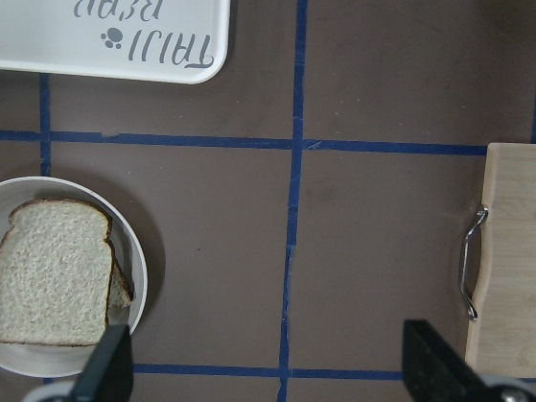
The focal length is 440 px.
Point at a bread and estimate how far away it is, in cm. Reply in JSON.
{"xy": [51, 282], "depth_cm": 40.8}
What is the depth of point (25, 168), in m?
0.44
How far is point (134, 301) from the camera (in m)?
0.44
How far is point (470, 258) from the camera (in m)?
0.45
